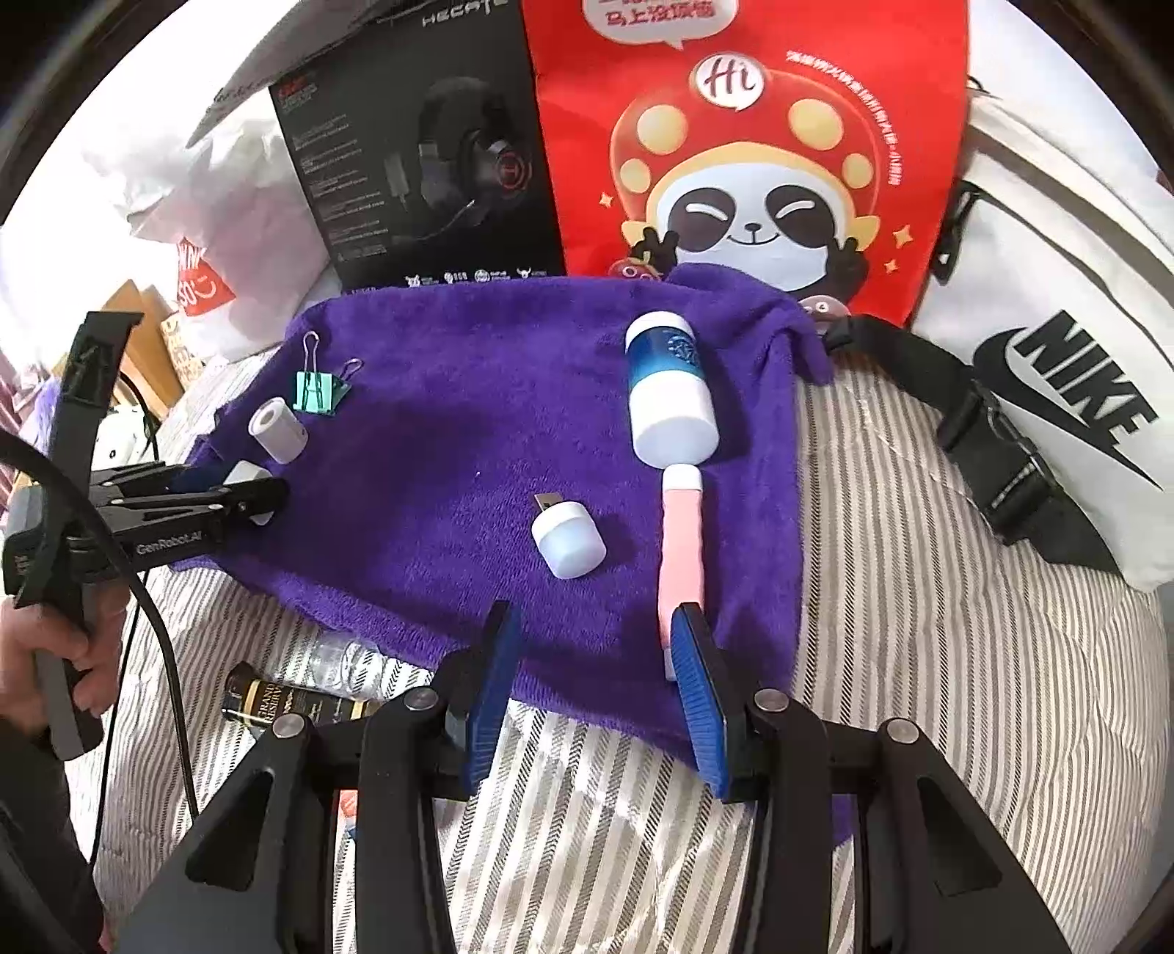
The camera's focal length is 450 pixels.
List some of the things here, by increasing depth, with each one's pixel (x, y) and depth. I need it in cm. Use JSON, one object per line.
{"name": "pink tube", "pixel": [681, 578], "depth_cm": 15.8}
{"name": "clear plastic bottle", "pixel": [340, 663], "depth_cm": 16.6}
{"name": "white bottle", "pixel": [672, 414], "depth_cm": 17.2}
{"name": "purple towel", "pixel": [409, 511], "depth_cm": 20.3}
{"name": "white cylindrical roll", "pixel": [274, 425], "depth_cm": 21.5}
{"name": "green binder clip", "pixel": [316, 392], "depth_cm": 24.8}

